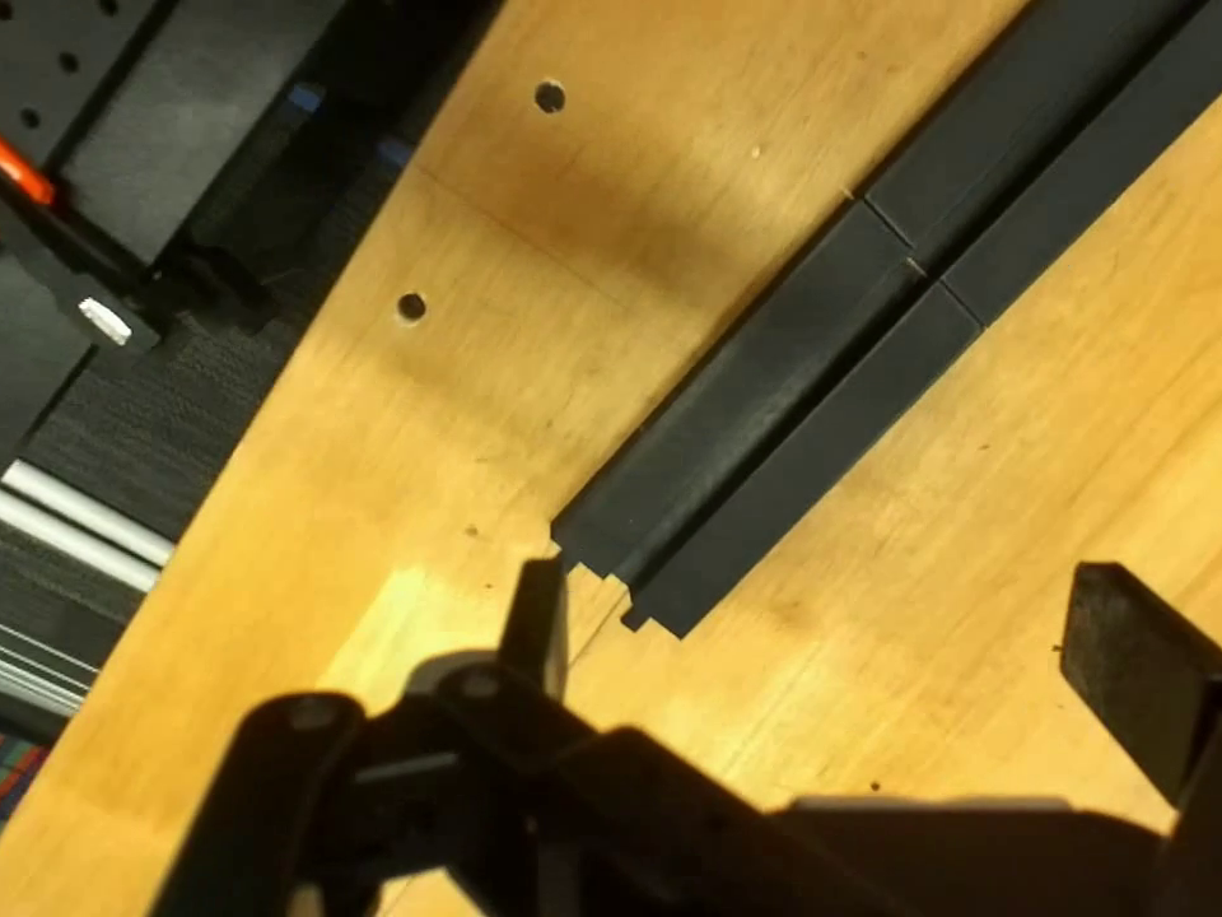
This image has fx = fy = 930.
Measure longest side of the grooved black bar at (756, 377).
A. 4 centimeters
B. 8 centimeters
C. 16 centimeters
C
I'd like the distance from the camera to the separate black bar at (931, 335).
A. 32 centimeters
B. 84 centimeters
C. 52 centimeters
A
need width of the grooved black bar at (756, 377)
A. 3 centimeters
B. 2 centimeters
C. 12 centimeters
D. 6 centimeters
A
